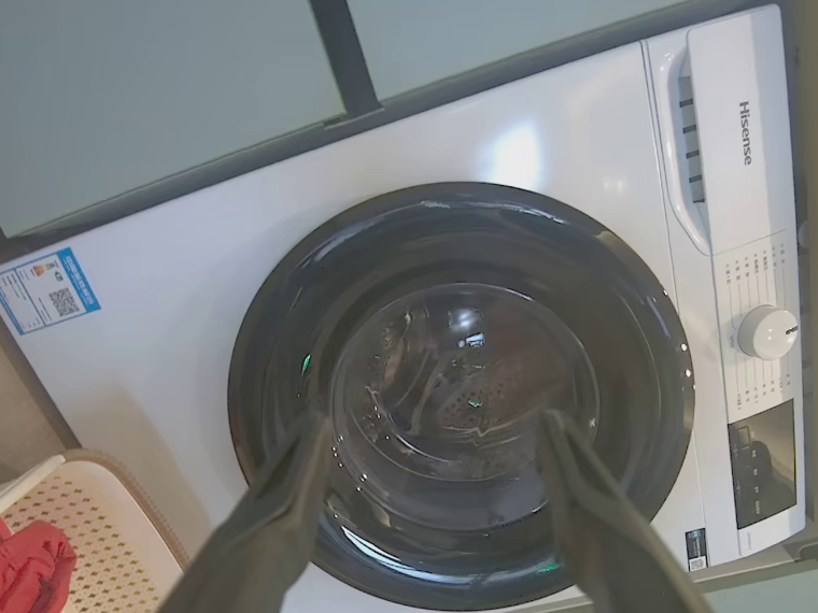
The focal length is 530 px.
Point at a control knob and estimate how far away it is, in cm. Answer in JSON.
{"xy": [766, 332], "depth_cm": 52.4}
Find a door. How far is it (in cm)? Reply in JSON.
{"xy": [462, 391], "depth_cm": 58.2}
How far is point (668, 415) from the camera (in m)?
0.532
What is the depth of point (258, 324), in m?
0.512
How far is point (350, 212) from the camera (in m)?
0.472
